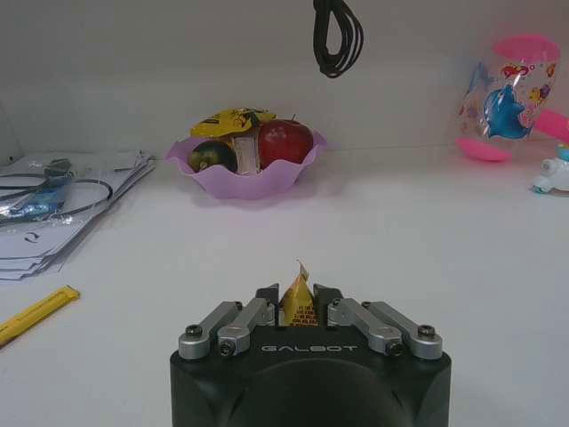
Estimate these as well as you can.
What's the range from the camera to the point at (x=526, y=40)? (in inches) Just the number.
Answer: 18.8
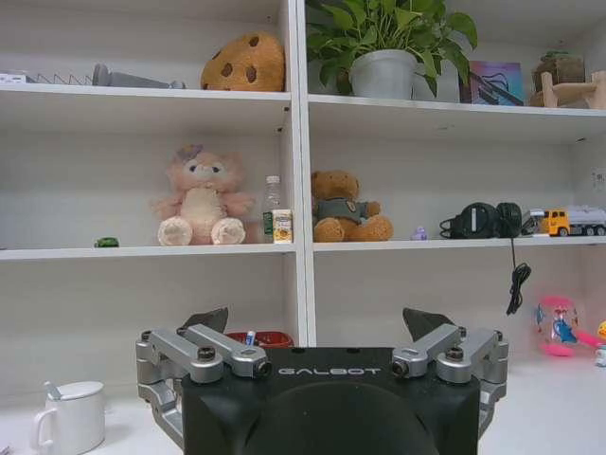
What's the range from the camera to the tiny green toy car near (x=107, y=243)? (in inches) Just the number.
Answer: 30.4
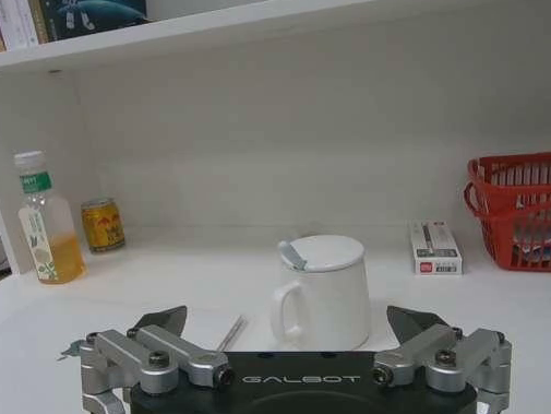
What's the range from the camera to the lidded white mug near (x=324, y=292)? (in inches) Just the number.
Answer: 15.8
